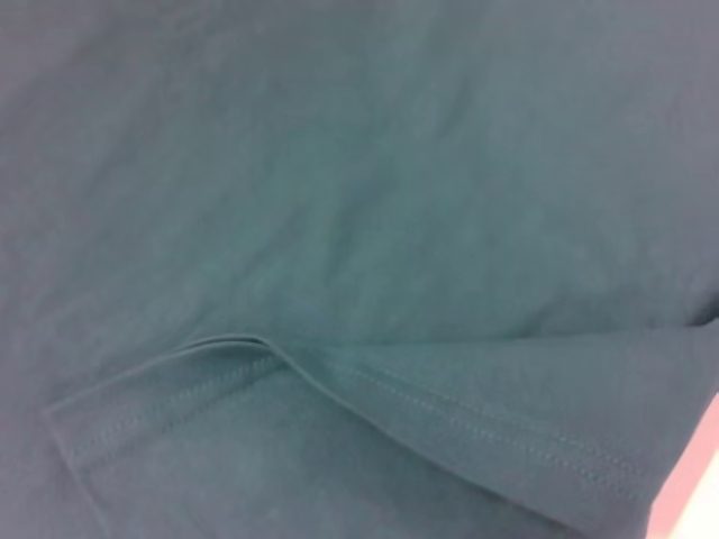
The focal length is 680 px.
Question: what is distance of the spot at x=463, y=332 to the camera
A rough figure will do. Answer in a sentence.
Answer: The distance between the lens and the spot at x=463, y=332 is 9 inches.

Question: As seen in the photo, which lies farther from the camera: the spot at x=236, y=495 or the spot at x=174, y=72? Answer in a sentence.
Answer: When the spot at x=236, y=495 and the spot at x=174, y=72 are compared by camera distance, the farther is the spot at x=174, y=72.

Question: Please report the distance between the lens and the spot at x=671, y=116. A rough figure will do. Answer in a sentence.
Answer: Measured from the camera, the spot at x=671, y=116 is 10 inches away.

Question: Give the 3D distance separating the spot at x=289, y=348 and the spot at x=306, y=61. A rough figure will do. Answer in a sentence.
Answer: The direct distance between the spot at x=289, y=348 and the spot at x=306, y=61 works out to 4 inches.

